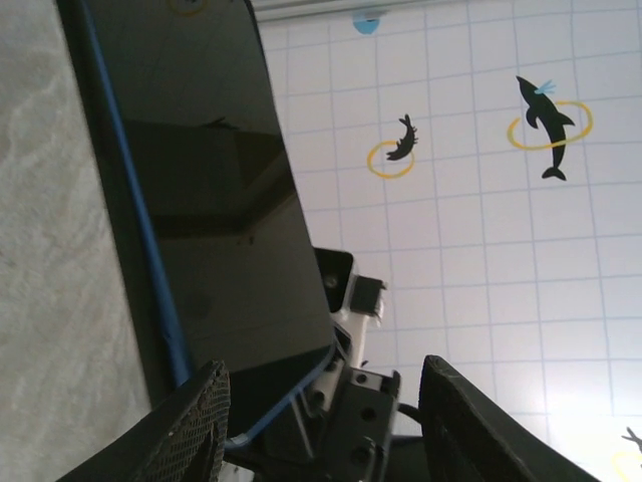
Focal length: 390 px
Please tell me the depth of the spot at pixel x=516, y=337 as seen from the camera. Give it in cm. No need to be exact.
Approx. 64 centimetres.
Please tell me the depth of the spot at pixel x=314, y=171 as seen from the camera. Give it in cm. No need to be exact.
Approx. 70 centimetres.
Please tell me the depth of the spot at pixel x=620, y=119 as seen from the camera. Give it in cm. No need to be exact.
Approx. 64 centimetres.
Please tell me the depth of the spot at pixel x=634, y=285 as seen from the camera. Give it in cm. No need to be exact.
Approx. 62 centimetres.
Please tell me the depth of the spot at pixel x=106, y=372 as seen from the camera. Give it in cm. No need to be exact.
Approx. 36 centimetres.
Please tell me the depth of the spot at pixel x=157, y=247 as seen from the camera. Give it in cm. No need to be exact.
Approx. 10 centimetres.
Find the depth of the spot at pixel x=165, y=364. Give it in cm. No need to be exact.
Approx. 10 centimetres.
